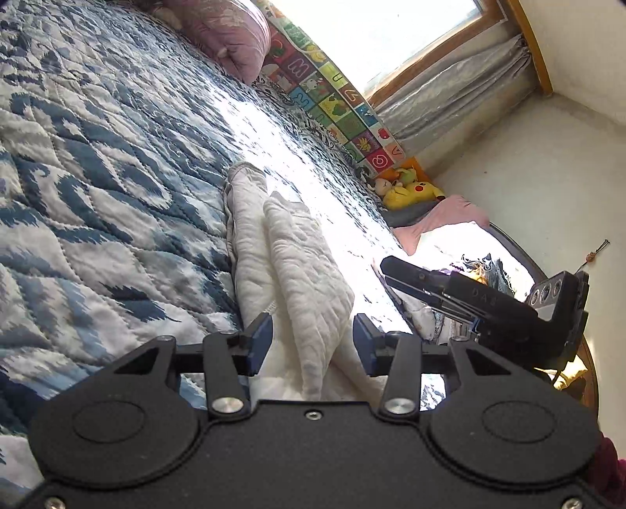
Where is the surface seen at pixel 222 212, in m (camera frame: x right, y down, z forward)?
(-0.099, -0.044, 0.305)

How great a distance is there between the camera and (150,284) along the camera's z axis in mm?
168

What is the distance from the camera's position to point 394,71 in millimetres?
1630

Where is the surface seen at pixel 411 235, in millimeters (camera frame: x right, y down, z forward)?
(547, -94, 1577)

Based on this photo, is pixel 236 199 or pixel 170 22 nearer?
pixel 236 199

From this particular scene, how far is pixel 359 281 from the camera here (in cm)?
54.9

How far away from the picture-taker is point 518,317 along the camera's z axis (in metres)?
0.163

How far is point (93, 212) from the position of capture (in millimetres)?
154

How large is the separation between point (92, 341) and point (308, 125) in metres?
1.750

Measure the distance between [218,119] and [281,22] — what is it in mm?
1284

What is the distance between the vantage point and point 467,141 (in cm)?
196.5

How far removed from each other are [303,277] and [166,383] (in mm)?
173

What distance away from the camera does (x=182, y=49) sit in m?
0.690

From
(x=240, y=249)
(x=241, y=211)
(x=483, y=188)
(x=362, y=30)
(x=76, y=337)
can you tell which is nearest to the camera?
(x=76, y=337)

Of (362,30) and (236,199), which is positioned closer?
(236,199)

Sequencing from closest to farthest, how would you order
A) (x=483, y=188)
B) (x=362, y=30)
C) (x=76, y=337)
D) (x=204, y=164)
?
(x=76, y=337), (x=204, y=164), (x=362, y=30), (x=483, y=188)

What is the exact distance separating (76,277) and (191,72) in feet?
2.291

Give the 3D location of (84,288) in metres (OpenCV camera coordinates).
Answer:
(-0.127, 0.020, 0.124)

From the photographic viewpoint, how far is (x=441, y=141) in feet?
6.366

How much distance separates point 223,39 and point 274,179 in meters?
0.822

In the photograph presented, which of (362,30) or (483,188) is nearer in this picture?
(362,30)

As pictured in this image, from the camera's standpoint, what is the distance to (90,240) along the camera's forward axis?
141mm

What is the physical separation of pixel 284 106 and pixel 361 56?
2.013 ft
